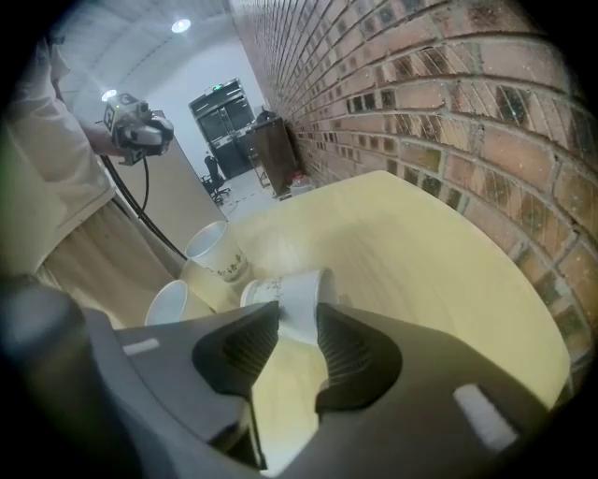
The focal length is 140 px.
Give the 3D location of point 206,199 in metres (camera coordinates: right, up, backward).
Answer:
(-1.195, 0.430, -1.623)

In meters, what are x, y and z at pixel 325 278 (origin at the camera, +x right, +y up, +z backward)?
(0.024, -0.040, -0.121)

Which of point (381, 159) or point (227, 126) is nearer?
point (381, 159)

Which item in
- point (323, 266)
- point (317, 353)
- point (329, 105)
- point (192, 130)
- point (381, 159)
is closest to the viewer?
point (317, 353)

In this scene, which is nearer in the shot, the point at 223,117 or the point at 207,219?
the point at 207,219

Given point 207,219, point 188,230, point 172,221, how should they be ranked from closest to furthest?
point 172,221 < point 188,230 < point 207,219

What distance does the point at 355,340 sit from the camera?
0.205ft

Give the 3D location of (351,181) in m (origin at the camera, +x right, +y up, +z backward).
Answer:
(0.146, 0.140, -0.363)

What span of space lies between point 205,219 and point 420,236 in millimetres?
1893

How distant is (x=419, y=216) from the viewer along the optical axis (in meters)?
0.21

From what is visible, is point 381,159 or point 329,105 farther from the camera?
point 329,105

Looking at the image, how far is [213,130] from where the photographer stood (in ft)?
11.37

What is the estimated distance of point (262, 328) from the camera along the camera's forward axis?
0.08 meters

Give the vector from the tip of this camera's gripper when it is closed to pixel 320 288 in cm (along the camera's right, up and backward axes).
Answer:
(2.6, 0.5, -1.0)

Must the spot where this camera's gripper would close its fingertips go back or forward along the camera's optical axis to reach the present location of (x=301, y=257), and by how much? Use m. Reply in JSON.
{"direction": "forward", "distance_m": 0.117}

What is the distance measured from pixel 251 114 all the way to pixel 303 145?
3.89 meters

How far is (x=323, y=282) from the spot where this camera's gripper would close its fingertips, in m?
0.03

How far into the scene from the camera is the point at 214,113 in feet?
10.40

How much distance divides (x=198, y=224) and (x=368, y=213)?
1.72m

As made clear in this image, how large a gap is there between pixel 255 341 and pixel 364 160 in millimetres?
553

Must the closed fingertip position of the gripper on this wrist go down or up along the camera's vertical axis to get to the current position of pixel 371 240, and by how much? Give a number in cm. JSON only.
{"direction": "up", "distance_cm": 4.0}

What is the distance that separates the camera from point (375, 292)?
149 mm

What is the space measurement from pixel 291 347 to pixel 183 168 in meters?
1.94

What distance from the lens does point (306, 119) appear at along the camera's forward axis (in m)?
0.84

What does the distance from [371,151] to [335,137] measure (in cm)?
27.1

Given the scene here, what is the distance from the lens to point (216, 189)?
126.31 inches

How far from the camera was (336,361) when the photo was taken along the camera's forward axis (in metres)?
0.08
